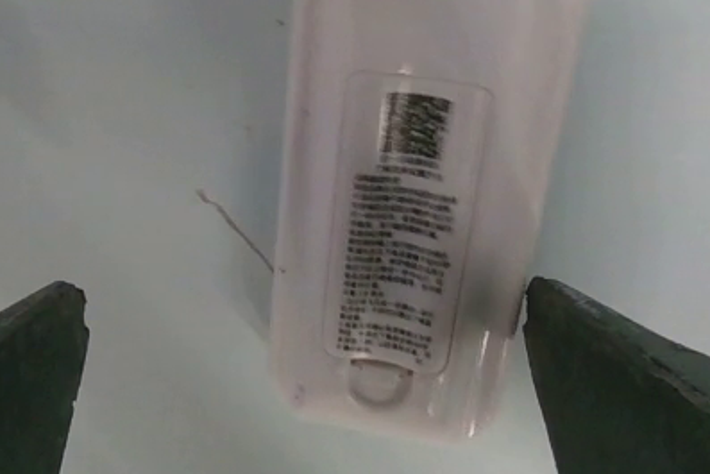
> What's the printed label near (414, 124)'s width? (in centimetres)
About 2.5 cm
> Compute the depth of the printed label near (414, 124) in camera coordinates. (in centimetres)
About 13.6 cm
